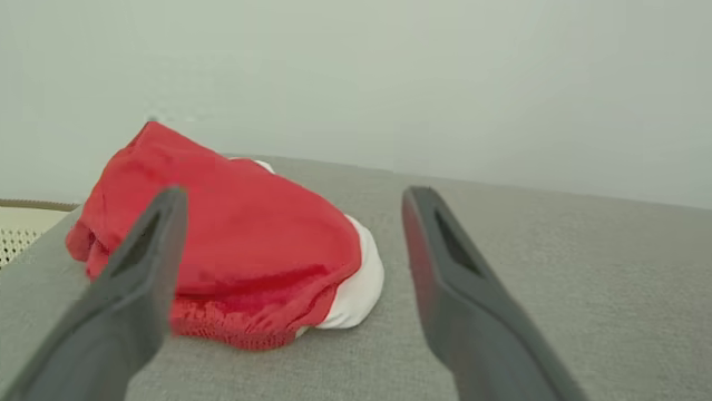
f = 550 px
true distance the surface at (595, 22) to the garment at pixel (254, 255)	0.462 m.
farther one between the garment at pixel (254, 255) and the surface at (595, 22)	The surface at (595, 22).
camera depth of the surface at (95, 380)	0.068 m.
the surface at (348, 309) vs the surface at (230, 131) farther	The surface at (230, 131).
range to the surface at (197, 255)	0.287 m.
